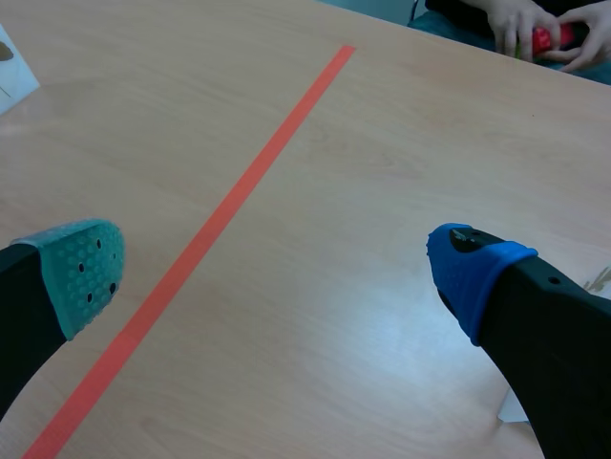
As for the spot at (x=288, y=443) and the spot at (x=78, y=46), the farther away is the spot at (x=78, y=46).
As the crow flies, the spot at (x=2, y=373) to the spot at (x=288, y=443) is 0.238 metres.
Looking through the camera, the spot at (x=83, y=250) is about 0.098 metres away.
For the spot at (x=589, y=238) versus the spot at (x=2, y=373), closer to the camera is the spot at (x=2, y=373).
